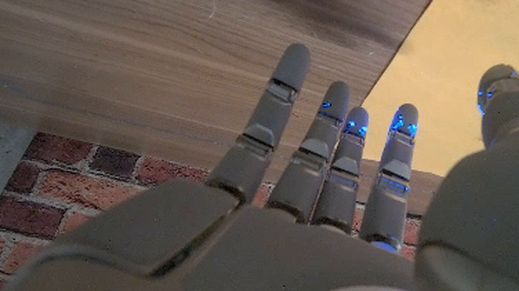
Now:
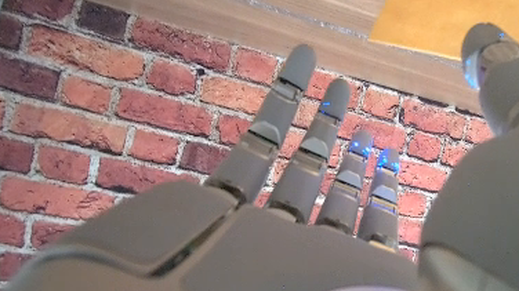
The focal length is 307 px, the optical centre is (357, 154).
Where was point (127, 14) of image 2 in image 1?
[137, 155]
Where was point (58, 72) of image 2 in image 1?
[63, 210]
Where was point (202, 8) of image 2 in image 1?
[205, 152]
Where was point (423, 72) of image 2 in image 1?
hidden
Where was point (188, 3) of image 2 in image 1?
[194, 149]
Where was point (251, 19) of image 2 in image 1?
hidden
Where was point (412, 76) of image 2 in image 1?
hidden
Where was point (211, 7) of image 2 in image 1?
[214, 152]
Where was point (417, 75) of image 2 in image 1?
hidden
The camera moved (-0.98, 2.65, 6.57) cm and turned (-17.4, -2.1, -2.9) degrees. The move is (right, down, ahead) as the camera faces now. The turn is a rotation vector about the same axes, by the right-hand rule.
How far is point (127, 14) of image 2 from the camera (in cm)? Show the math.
In image 1: (137, 155)
Lens distortion: small, but non-square pixels can throw off triangulation
Depth ≈ 62.3 cm
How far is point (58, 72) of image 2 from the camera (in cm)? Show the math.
In image 1: (63, 210)
Lens distortion: small, but non-square pixels can throw off triangulation
Depth ≈ 60.4 cm
